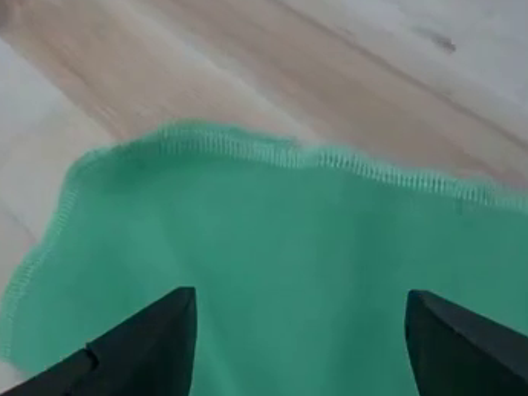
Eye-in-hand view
Q: fingertips to the green cloth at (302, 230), forward component along the gripper's pointing direction only in millimetres?
A: 46
